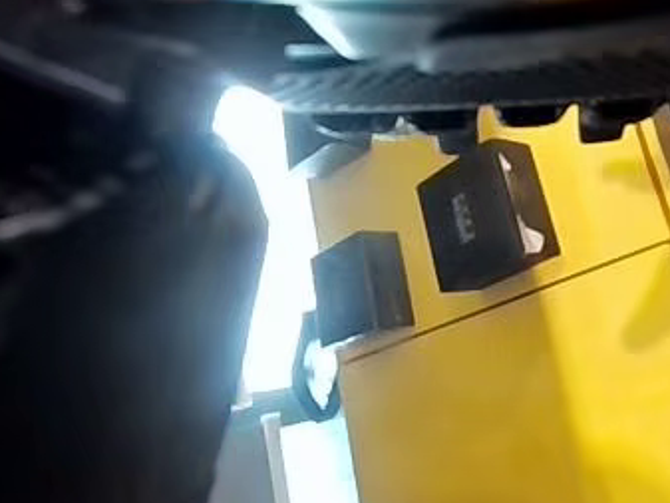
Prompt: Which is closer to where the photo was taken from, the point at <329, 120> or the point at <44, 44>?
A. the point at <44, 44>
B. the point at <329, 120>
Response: A

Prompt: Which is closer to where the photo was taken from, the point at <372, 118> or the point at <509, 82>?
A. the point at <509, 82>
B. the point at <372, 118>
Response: A

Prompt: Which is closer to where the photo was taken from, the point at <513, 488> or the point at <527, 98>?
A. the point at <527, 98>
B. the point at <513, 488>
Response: A

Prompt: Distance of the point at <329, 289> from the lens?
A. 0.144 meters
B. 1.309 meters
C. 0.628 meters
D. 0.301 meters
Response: C

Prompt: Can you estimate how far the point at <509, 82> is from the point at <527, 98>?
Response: 0.007 meters.

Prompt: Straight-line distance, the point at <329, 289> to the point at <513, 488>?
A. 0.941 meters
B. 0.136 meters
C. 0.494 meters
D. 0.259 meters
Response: D

